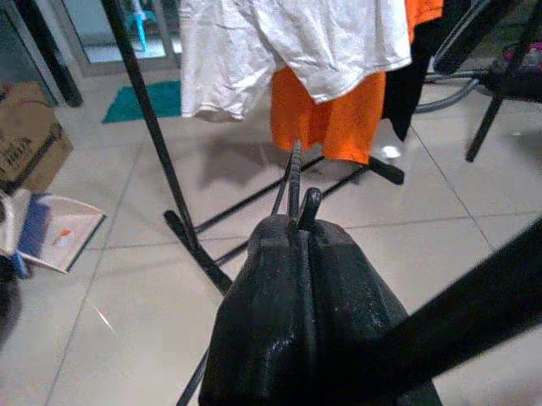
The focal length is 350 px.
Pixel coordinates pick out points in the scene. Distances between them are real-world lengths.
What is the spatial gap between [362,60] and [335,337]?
726 mm

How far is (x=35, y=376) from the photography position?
2.486ft

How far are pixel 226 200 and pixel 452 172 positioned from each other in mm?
768

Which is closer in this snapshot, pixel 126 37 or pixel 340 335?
pixel 340 335

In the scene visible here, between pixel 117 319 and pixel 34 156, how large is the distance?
670 mm

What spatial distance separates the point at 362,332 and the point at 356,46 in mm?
721

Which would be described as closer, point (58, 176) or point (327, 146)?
point (327, 146)

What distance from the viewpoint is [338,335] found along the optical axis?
6.2 cm

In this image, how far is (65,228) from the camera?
1031 mm

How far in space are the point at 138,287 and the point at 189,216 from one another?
241 millimetres

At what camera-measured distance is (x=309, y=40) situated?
68.2 centimetres

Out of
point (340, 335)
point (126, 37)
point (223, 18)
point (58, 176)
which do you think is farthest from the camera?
point (58, 176)

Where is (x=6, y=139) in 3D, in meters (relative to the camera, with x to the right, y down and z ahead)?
(-0.810, -0.189, 1.032)

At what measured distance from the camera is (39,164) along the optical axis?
115.0 cm

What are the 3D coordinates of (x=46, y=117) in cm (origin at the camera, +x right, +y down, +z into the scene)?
(-80.4, -29.8, 120.1)

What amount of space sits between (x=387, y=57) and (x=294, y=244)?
0.699m

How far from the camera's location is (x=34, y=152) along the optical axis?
113.3 centimetres

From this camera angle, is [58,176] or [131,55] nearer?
[131,55]

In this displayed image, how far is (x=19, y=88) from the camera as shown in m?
1.121

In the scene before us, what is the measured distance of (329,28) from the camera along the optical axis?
26.32 inches

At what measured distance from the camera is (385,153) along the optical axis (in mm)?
1236

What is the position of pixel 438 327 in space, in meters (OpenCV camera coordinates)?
(0.029, 0.022, 0.060)

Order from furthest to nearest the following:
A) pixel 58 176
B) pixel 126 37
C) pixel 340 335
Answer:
pixel 58 176, pixel 126 37, pixel 340 335
